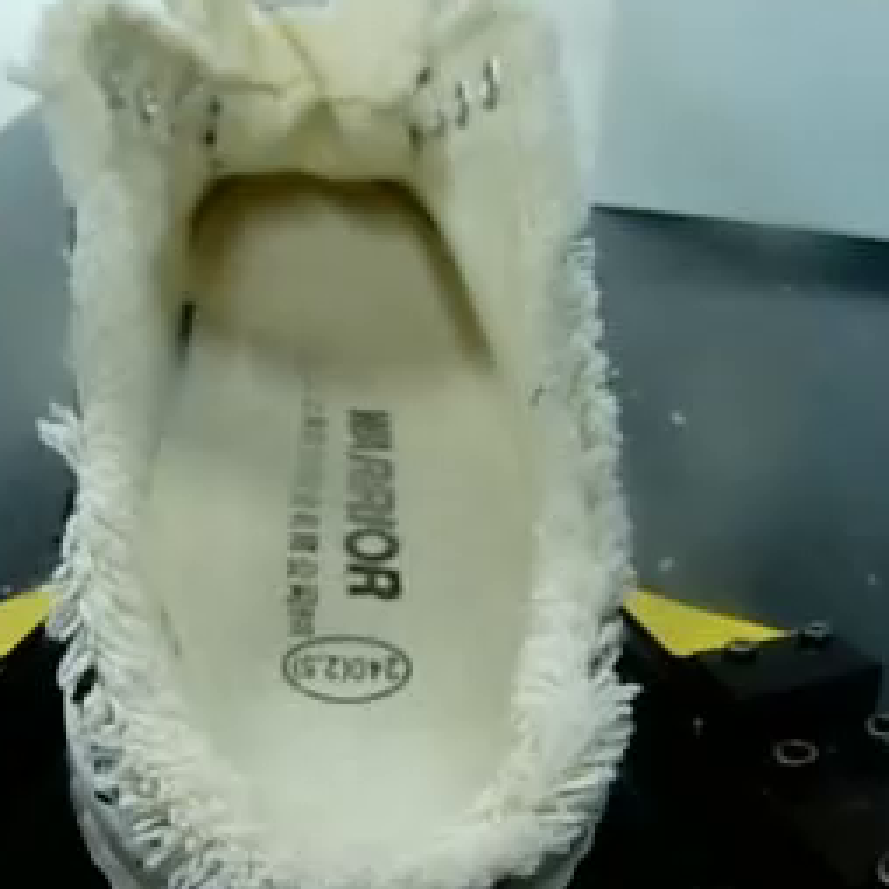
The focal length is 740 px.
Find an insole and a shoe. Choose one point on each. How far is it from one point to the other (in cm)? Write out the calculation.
Insole: at (337, 495), depth ≈ 12.8 cm
Shoe: at (348, 575), depth ≈ 11.3 cm
Offset across the image ≈ 1.0 cm
Depth offset = 12.8 - 11.3 = 1.5 cm
Total distance = √(offset across the image² + depth offset²) = √(1.0² + 1.5²) = 1.8 cm
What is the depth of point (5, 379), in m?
0.196
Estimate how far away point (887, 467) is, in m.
0.165
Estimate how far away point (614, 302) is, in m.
0.251
